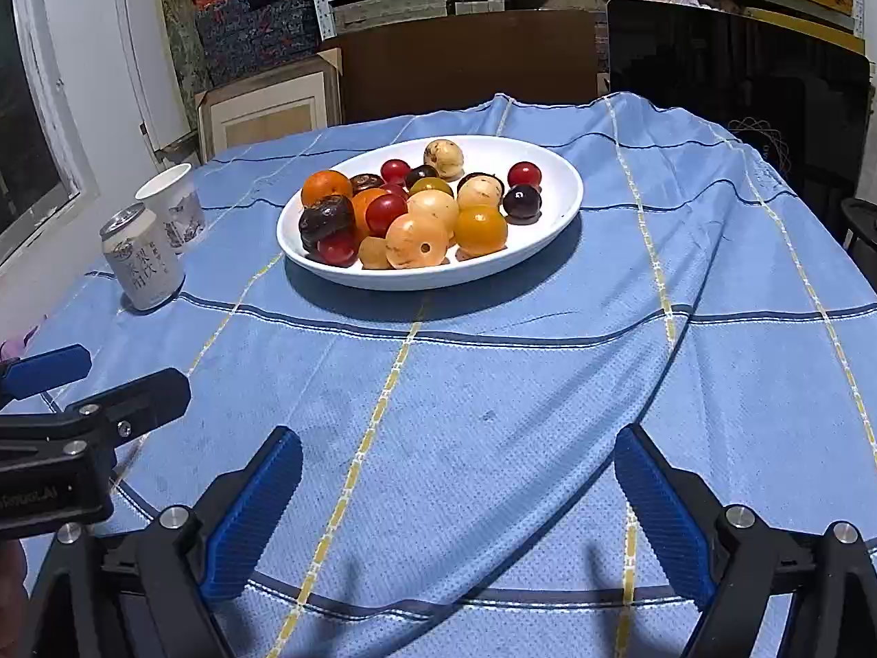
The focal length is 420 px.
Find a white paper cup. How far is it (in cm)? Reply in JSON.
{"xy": [169, 194], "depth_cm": 35.1}
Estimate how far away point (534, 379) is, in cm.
22.5
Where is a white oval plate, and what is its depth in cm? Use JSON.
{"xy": [485, 154], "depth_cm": 41.4}
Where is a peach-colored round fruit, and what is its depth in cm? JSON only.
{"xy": [416, 241], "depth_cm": 26.8}
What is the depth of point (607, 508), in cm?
16.4
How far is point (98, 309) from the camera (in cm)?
33.4
